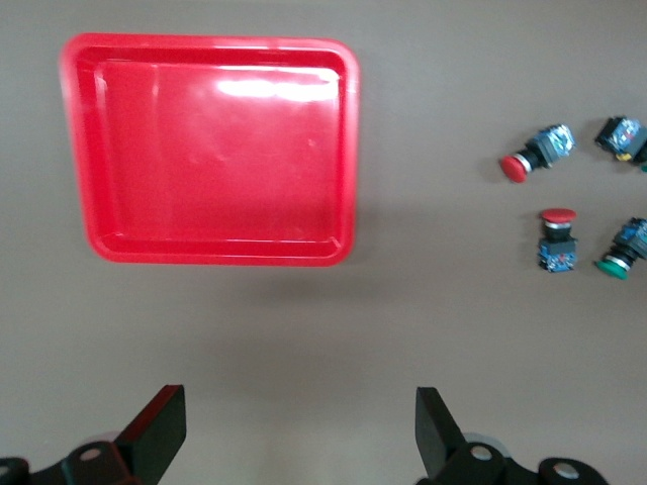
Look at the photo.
> After flipping this image so top swaps with bottom, is the red tray seen at (207, 152) on the left or right?
left
> Which half of the picture (left or right) would you mask so that the part of the red tray seen at (207, 152) stays visible?
right
